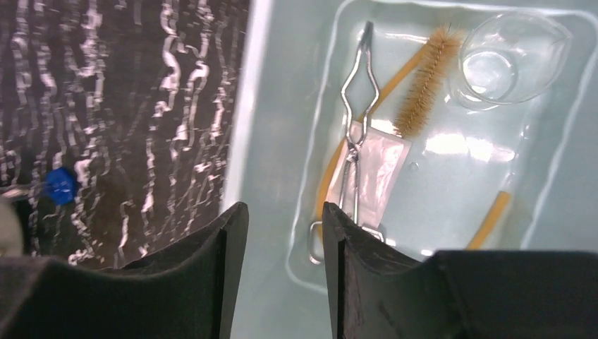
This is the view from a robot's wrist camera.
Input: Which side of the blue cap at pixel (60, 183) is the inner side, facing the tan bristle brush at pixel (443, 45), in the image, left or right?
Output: right
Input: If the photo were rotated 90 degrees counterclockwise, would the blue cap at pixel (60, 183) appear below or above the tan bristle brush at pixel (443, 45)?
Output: below
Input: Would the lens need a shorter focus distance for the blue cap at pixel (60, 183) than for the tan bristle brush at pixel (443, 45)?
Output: no
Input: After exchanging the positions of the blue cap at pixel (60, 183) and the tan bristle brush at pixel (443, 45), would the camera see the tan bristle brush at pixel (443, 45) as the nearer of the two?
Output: no
